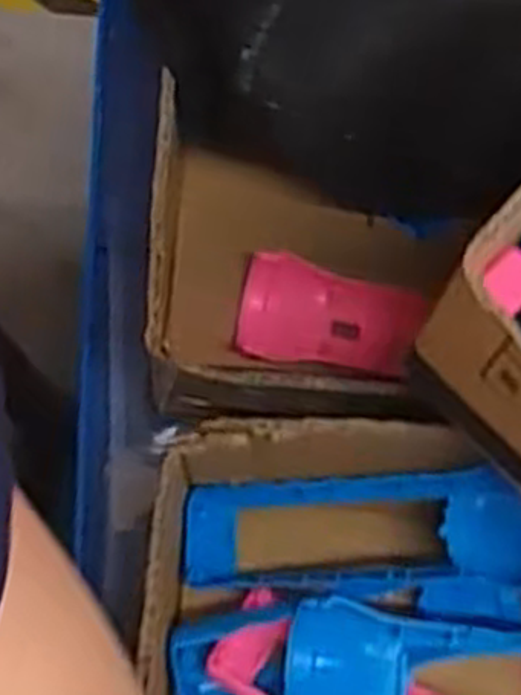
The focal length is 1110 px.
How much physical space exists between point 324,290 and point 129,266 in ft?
0.343

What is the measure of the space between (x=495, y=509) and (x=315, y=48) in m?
0.205

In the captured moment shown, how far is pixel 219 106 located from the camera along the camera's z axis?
0.512 metres

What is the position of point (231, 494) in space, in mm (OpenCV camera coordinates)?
(-13, 63, 499)

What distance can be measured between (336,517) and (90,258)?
0.597 ft

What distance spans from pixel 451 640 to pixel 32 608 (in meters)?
0.293

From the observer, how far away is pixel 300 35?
464mm

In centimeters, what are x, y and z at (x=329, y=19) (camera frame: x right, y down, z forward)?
(3.0, -14.1, 46.2)

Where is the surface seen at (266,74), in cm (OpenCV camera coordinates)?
(0.3, -12.0, 47.5)

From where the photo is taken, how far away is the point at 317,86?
480 mm

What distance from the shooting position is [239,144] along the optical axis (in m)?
0.544

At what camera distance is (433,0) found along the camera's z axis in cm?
45.8

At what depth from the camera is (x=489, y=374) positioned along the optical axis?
1.194ft

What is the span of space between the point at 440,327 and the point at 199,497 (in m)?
0.168

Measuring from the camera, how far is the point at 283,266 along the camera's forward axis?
1.722 ft

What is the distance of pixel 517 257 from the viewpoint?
15.31 inches

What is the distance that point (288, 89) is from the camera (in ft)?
1.587

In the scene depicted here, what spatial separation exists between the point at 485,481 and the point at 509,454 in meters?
0.072
